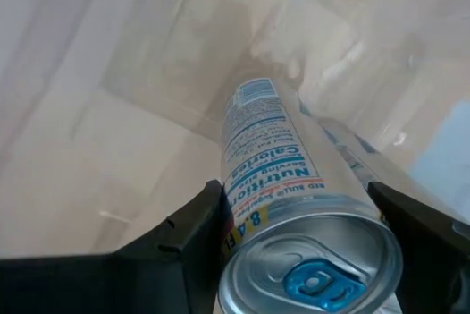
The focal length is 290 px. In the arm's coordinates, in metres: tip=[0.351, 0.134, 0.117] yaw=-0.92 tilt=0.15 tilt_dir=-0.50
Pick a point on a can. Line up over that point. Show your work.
Can: at (312, 250)
Where the gripper would land: (301, 201)
Offset right in the picture ≈ -0.004 m
Offset up in the picture ≈ 0.001 m
Picture right, in the arm's axes = (cos(yaw), sin(yaw)) = (cos(-0.92), sin(-0.92)) = (0.606, -0.796)
Picture up, in the arm's axes = (-sin(yaw), cos(yaw)) = (0.796, 0.606)
Move = offset right * picture right + offset up * picture up = -0.004 * (0.606, -0.796) + 0.001 * (0.796, 0.606) = (-0.002, 0.004) m
New position = tip + move = (0.351, 0.134) + (-0.002, 0.004) = (0.349, 0.138) m
Length of the move = sqrt((-0.002)^2 + 0.004^2) = 0.004 m
Lined up before the move (within 0.02 m)? 0.004 < 0.02, so yes
